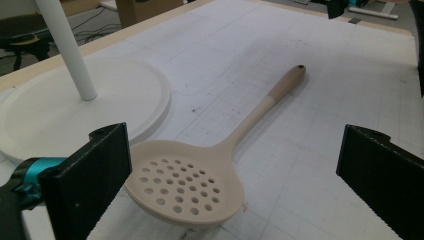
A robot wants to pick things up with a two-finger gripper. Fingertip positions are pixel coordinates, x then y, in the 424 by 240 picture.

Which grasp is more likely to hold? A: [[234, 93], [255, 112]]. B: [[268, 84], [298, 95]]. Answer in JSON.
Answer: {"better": "B", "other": "slips"}

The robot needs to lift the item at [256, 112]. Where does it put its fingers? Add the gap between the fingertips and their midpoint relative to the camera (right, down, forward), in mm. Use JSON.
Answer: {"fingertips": [[267, 85], [294, 97]], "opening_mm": 44, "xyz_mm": [101, -42, 321]}

